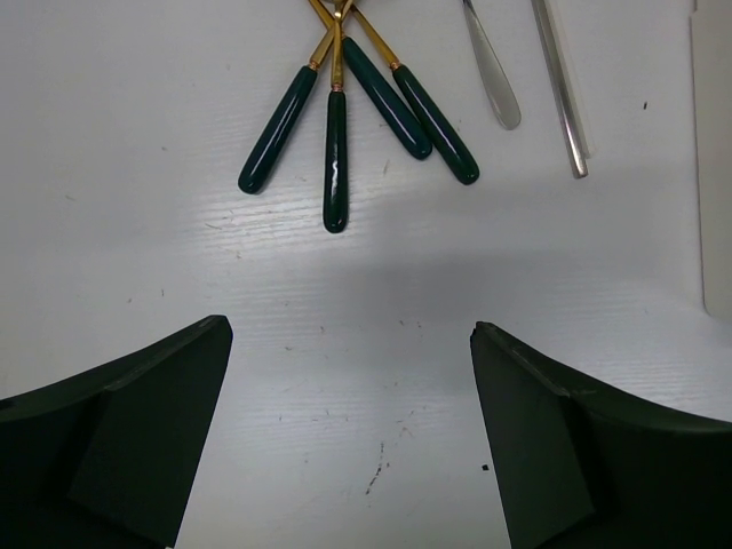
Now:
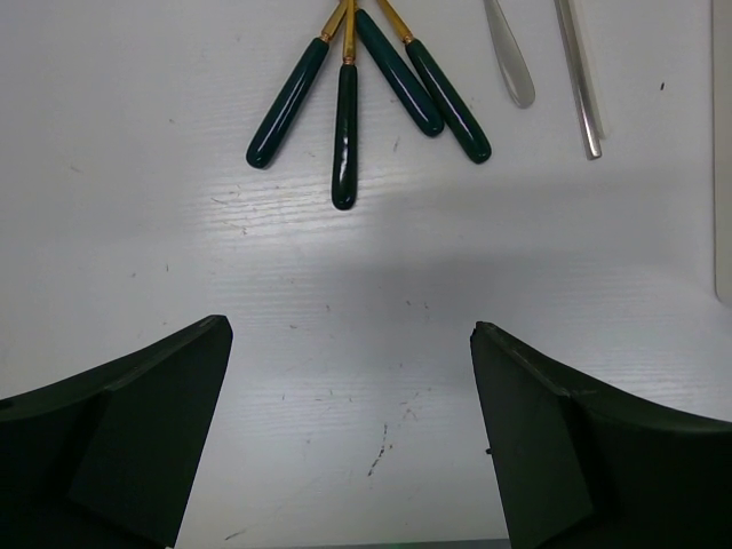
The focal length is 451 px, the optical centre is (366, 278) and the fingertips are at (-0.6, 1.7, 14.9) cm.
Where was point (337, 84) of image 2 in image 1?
[326, 110]
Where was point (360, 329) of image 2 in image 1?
[355, 349]
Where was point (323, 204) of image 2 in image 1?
[315, 227]
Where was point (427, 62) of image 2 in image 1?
[414, 87]
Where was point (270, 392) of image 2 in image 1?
[267, 414]
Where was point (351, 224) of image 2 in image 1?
[343, 246]
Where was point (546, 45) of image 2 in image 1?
[530, 68]
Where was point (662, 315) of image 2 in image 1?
[652, 328]
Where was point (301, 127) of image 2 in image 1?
[292, 152]
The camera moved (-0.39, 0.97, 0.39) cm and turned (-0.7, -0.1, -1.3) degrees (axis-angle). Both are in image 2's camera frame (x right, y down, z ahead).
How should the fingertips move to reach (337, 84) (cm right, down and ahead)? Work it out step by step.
Match in image 1: (326, 110)
Lens distortion: small
Without the rotation = (326, 110) rotated by (0.7, 0.1, 1.3) degrees = (331, 103)
Disparity in y = 103 - 84 = 19 px
Pixels from centre = 103 - 278 = -175 px
Depth = (focal length * move down - pixels from centre * move ahead) / disparity = (451 * 0.97 - (-175) * 0.39) / 19 = (437.47 - (-68.25)) / 19 = 505.72 / 19 = 26.6 cm
Right of the camera = (x - centre x) * depth / focal length = (337 - 366) * 26.6 / 451 = -1.7 cm
Down from the camera = (y - centre y) * depth / focal length = (84 - 278) * 26.6 / 451 = -11.4 cm
From the fingertips = (right, down, depth) - fingertips = (-1.7, -11.4, 26.6) - (-0.6, 1.7, 14.9) = (-1.1, -13.1, 11.7) cm
Would closing now pinch that exact spot? no
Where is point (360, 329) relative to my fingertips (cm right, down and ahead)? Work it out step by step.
Match in image 1: (355, 349)
Lens distortion: small
Without the rotation = (355, 349) rotated by (0.7, 0.1, 1.3) degrees = (354, 343)
Disparity in y = 343 - 329 = 14 px
Pixels from centre = 343 - 278 = 65 px
Depth = (focal length * move down - pixels from centre * move ahead) / disparity = (451 * 0.97 - 65 * 0.39) / 14 = (437.47 - 25.35) / 14 = 412.12 / 14 = 29.4 cm
Right of the camera = (x - centre x) * depth / focal length = (360 - 366) * 29.4 / 451 = -0.4 cm
Down from the camera = (y - centre y) * depth / focal length = (329 - 278) * 29.4 / 451 = 3.3 cm
From the fingertips = (right, down, depth) - fingertips = (-0.4, 3.3, 29.4) - (-0.6, 1.7, 14.9) = (0.2, 1.6, 14.5) cm
Would closing now pinch that exact spot? no
